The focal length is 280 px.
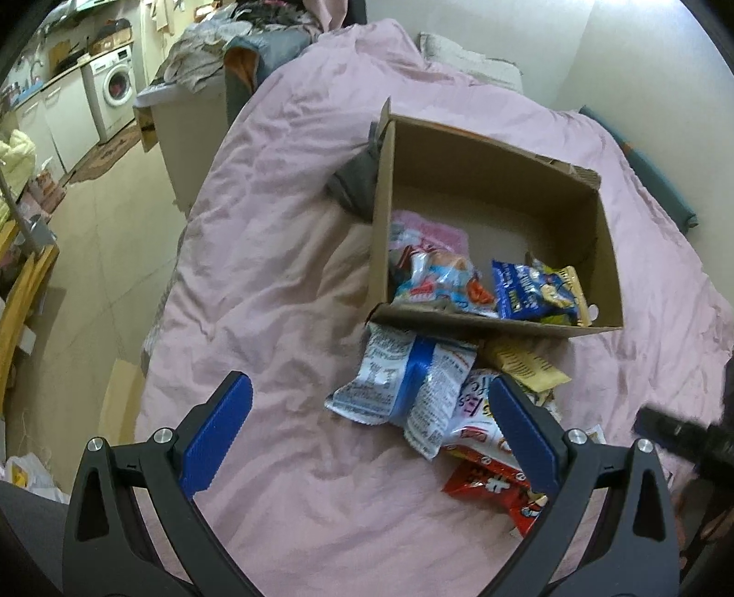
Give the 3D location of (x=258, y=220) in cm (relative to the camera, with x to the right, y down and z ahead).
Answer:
(-13.1, -9.4, 31.9)

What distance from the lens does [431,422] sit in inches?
7.23

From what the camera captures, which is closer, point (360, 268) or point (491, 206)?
point (360, 268)

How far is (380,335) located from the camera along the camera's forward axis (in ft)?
0.742

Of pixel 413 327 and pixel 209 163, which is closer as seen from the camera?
pixel 413 327

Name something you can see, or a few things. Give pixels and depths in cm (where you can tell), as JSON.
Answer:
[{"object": "washing machine", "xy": [114, 86]}, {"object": "grey cloth", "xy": [359, 178], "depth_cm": 34.9}, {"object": "tiled floor", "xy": [91, 238]}, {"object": "pink duvet", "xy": [275, 228], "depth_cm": 31.5}, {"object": "open cardboard box", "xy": [603, 238], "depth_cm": 25.4}]

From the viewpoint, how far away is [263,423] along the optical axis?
0.204 meters

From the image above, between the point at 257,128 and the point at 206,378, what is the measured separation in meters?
0.341

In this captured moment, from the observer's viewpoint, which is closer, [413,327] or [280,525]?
[280,525]

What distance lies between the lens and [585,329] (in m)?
0.216

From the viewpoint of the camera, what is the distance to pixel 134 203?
0.966 meters

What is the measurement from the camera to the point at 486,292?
24.1cm

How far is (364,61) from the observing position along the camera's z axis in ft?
2.087

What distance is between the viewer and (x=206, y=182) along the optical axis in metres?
0.307

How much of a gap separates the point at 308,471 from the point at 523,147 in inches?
31.14

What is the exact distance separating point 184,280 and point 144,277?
79.8 centimetres

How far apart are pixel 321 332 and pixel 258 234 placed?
14.4 cm

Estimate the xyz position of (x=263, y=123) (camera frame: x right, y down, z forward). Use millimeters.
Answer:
(-155, -259, 344)
